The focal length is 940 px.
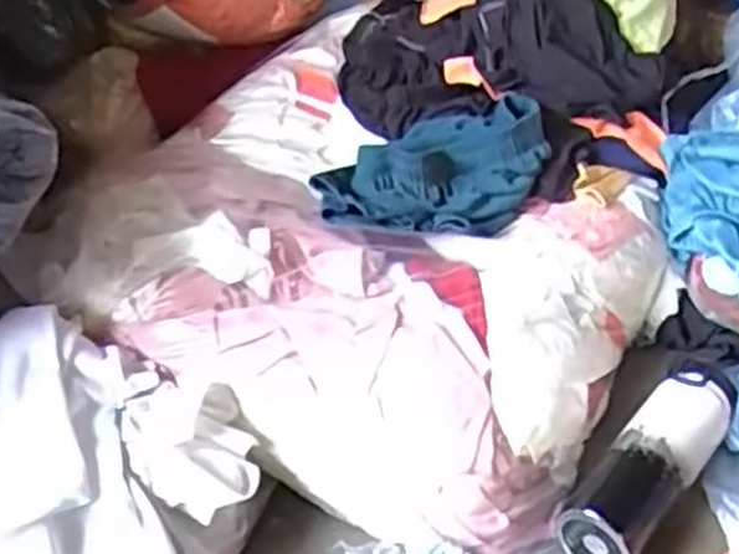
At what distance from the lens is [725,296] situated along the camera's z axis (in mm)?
1022

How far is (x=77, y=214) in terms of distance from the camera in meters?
0.996

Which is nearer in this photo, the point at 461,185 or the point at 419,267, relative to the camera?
the point at 419,267

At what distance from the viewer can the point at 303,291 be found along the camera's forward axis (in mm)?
923

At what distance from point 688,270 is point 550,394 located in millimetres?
313

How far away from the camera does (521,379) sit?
88.9 cm

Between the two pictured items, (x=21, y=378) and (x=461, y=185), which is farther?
(x=461, y=185)

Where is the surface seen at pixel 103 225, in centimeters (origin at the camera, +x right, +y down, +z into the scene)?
(-26.7, -5.2, 95.7)

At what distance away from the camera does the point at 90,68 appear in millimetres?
1451

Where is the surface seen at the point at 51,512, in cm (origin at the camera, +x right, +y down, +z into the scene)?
(-25.4, 18.8, 76.2)

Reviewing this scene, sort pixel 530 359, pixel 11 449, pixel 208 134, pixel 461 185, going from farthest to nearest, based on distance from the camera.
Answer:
pixel 208 134
pixel 461 185
pixel 530 359
pixel 11 449

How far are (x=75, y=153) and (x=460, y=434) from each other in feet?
2.250

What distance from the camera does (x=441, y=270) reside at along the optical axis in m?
0.952

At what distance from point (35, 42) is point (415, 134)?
0.517 meters

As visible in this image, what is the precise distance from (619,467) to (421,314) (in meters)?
0.234

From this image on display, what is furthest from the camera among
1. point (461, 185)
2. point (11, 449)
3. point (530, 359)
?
point (461, 185)

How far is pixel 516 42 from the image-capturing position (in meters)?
1.180

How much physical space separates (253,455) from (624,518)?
1.115 ft

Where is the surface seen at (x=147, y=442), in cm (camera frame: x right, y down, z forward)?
(-19.4, 14.5, 82.7)

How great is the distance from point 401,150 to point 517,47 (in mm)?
245

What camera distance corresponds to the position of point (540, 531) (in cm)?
86.6

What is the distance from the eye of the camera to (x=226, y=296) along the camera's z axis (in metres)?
0.911

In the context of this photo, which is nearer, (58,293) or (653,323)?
(58,293)
